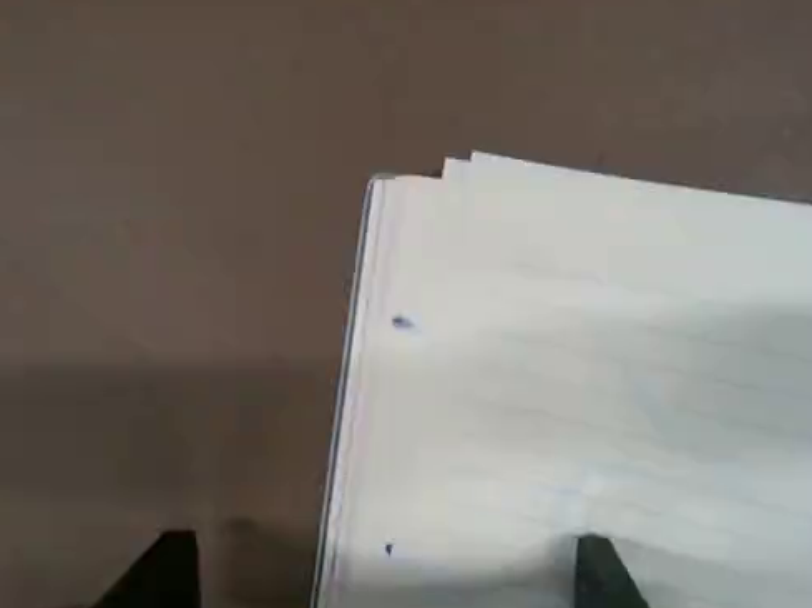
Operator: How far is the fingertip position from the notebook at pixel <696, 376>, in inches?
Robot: 3.2 inches from the fingertips.
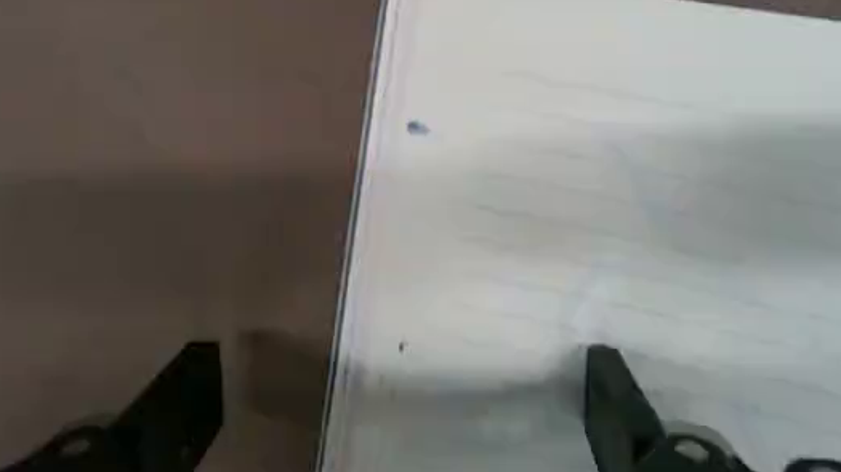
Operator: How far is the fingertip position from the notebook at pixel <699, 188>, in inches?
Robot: 3.2 inches from the fingertips.
